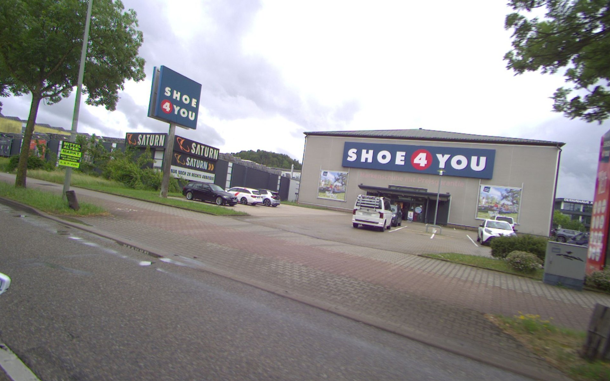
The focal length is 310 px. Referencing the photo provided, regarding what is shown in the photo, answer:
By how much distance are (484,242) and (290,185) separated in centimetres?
4789

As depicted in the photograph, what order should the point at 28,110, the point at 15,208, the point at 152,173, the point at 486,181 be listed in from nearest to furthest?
the point at 15,208 < the point at 28,110 < the point at 152,173 < the point at 486,181

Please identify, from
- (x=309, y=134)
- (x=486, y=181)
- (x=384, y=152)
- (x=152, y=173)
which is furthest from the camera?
(x=309, y=134)

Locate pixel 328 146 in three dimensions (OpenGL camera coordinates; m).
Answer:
(3.40, 5.86, -44.48)

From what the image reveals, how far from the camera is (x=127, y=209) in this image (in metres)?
13.5

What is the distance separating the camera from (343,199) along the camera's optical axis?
4289 centimetres

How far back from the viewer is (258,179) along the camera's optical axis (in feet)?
173

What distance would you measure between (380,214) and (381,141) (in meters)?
25.4

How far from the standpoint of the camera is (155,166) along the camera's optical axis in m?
37.1

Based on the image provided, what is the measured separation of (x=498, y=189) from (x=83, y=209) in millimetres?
38455

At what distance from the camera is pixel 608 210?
27.8 ft

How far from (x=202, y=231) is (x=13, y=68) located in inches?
468

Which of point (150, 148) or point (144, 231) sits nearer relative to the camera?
point (144, 231)

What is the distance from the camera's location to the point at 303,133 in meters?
45.9

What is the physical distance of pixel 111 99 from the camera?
17768 mm

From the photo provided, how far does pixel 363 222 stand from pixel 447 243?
4511 millimetres

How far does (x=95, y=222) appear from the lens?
31.5ft

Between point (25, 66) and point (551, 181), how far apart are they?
43.3 m

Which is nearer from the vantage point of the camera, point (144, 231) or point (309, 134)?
point (144, 231)

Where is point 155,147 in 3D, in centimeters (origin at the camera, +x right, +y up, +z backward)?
(-1704, 470, -3614)

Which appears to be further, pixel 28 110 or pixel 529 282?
pixel 28 110

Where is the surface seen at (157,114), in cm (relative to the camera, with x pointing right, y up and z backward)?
(-891, 439, -1913)

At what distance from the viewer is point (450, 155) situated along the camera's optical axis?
3765 cm
